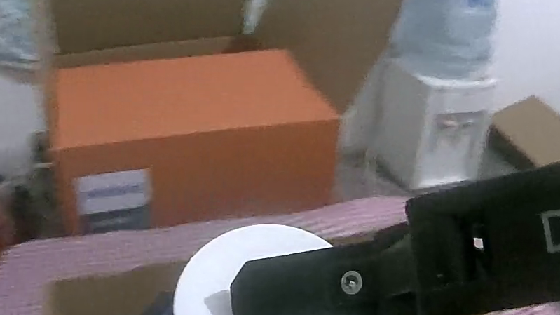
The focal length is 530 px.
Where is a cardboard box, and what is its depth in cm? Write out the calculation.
Pixel: (174, 118)
Edges: (45, 93), (366, 74)
Size in the image = sqrt((366 - 45)^2 + (93 - 74)^2) = 322 px
Actual size: about 46.6 cm
Depth = focal length * actual size / size in the image = 530 * 46.6 / 322 = 76.7 cm
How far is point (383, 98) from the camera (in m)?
1.582
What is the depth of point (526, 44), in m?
1.689
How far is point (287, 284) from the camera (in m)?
0.104
